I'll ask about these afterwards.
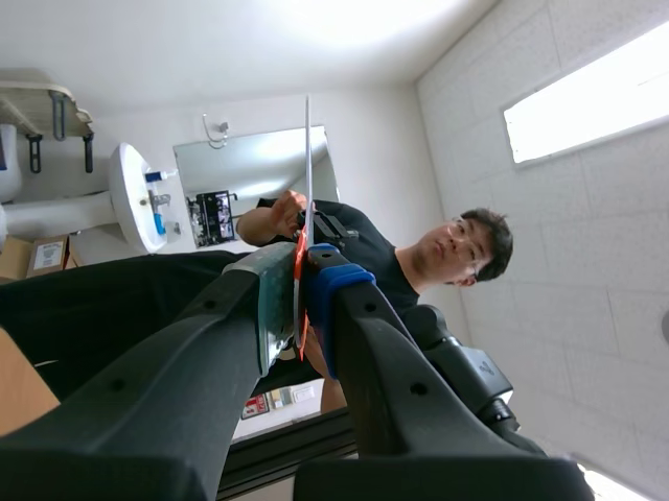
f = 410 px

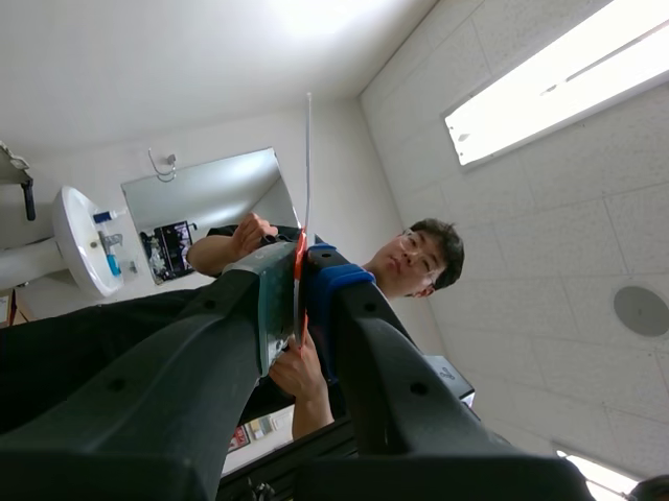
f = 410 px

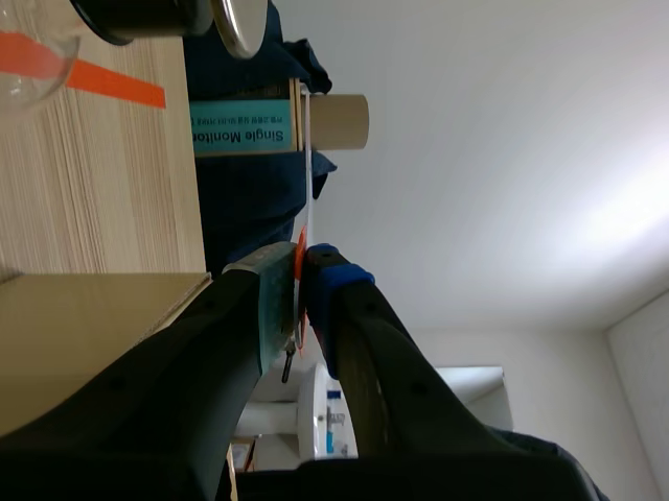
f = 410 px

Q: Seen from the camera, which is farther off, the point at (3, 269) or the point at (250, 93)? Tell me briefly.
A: The farther one is the point at (250, 93).
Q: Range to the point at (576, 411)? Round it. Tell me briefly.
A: The camera is 2.3 m from the point at (576, 411).
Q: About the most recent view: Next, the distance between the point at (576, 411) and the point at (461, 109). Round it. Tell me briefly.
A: Straight line: 2.1 m.
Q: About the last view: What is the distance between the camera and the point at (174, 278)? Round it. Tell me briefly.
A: Somewhere near 0.2 m.
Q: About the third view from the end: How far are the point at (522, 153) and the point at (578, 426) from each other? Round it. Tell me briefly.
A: 1.4 m
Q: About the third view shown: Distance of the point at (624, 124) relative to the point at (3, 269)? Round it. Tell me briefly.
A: Just about 1.3 m.
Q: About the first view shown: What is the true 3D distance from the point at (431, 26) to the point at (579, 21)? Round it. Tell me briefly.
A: roughly 0.7 m
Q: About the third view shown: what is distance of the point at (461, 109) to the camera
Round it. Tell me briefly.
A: Somewhere near 1.1 m.
